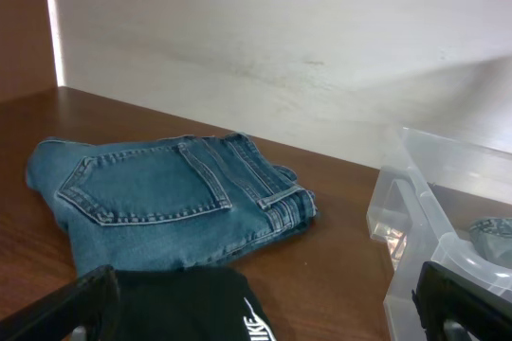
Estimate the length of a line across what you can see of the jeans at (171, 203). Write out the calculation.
True span ≈ 28.1 cm
Opposite edges: (49, 206), (313, 200)
Apparent span = √((313 − 49)² + (206 − 200)²) = 264 px
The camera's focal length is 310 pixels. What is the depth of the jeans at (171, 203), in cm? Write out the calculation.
Distance from the camera = focal length × true span ÷ apparent span = 310 × 28.1 ÷ 264 = 33.0 cm
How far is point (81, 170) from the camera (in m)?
0.318
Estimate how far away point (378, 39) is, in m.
0.521
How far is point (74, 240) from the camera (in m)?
0.263
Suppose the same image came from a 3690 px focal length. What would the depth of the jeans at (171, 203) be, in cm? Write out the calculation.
Distance from the camera = focal length × true span ÷ apparent span = 3690 × 28.1 ÷ 264 = 392.8 cm
